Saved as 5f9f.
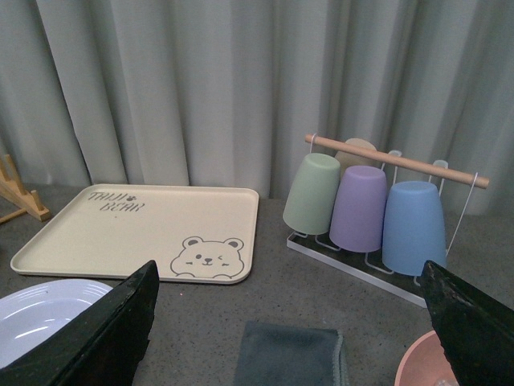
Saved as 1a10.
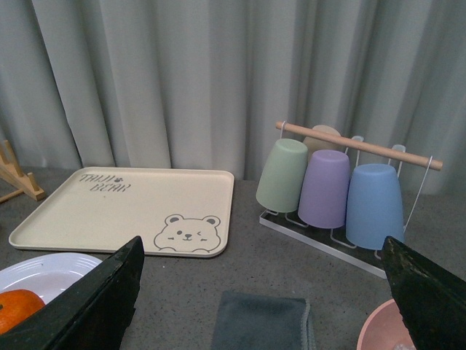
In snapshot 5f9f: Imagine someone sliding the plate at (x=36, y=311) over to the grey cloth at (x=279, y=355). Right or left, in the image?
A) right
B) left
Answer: A
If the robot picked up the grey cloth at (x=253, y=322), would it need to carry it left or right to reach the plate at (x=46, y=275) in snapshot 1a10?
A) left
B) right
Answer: A
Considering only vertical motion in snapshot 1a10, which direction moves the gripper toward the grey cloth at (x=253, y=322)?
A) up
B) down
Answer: B
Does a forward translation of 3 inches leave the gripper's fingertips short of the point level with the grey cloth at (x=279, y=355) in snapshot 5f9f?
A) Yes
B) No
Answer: A
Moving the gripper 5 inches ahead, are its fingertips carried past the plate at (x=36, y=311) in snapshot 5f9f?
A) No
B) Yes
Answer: A
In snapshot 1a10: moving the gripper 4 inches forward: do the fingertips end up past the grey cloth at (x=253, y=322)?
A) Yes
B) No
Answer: B
